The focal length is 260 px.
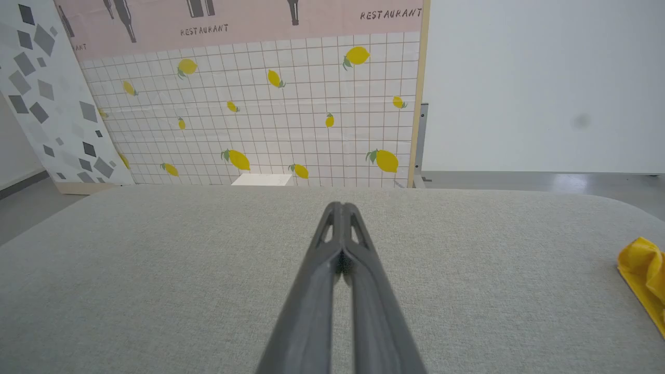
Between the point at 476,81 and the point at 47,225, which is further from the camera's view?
the point at 476,81

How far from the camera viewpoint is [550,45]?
846mm

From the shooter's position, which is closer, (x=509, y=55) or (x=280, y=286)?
(x=280, y=286)

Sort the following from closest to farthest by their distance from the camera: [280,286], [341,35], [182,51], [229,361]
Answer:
1. [229,361]
2. [280,286]
3. [341,35]
4. [182,51]

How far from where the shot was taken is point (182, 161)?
1.11 meters

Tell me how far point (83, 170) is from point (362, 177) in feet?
4.51

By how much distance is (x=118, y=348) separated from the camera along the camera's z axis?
8.84 inches

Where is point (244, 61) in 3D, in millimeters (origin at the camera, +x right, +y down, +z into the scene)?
(-297, -426, 859)

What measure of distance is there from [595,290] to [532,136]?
97.1 centimetres

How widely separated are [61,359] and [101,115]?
120.3 cm

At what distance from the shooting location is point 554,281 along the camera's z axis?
10.08 inches

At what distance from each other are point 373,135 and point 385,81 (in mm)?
183

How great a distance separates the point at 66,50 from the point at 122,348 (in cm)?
128.6

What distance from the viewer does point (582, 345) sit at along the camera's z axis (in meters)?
0.20

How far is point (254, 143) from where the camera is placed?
1.01 meters

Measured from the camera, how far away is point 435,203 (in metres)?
0.40

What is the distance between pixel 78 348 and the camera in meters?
0.23

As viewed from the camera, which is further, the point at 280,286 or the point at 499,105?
the point at 499,105

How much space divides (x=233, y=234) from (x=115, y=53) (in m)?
1.03

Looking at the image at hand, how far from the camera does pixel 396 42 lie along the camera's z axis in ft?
2.51

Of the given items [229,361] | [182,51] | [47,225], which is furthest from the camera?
[182,51]

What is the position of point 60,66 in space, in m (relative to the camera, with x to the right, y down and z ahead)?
(-1.095, -0.485, 0.963)

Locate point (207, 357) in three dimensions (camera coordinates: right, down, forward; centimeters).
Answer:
(-10.8, 14.5, 21.5)
